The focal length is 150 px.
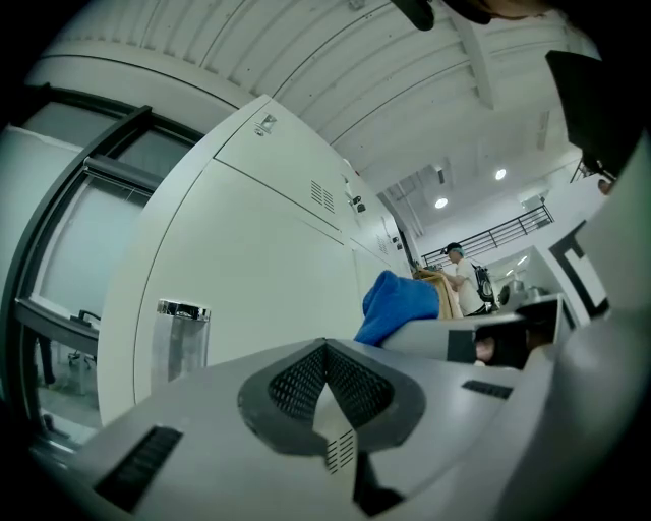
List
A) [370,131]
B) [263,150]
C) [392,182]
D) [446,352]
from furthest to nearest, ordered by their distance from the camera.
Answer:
[392,182], [370,131], [263,150], [446,352]

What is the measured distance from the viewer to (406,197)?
5001mm

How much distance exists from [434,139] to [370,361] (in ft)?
6.771

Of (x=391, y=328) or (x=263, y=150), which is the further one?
(x=263, y=150)

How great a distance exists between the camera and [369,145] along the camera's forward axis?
4.613 feet

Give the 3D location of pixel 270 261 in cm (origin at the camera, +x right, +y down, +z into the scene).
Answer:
(-6.2, -0.1, 17.2)

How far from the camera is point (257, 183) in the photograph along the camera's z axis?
0.195m

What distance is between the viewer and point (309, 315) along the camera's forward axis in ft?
0.608

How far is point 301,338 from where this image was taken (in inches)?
6.50

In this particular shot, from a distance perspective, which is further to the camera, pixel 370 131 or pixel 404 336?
pixel 370 131

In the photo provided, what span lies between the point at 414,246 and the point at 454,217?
2.468 metres

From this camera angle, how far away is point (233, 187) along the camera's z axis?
6.43 inches

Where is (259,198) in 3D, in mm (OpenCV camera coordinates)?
(-86, -85, 190)

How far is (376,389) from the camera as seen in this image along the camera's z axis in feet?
0.199

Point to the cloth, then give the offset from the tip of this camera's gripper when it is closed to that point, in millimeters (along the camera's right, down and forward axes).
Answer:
(402, 304), offset (49, -22, -7)

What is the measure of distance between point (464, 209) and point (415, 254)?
3253 millimetres

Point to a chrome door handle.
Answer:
[181, 335]

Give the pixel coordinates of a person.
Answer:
[463, 281]

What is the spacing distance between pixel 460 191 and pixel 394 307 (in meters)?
7.478

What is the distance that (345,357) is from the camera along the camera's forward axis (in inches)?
3.33
